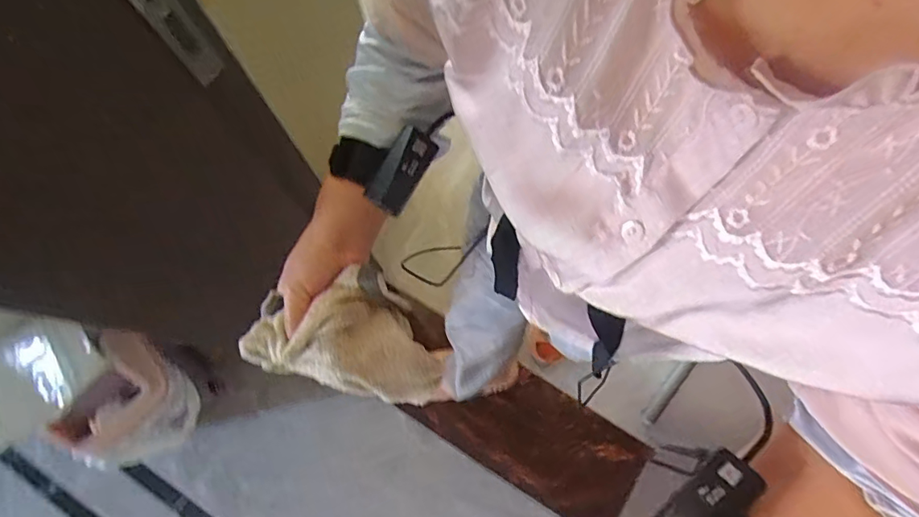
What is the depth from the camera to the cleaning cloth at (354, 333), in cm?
42.6
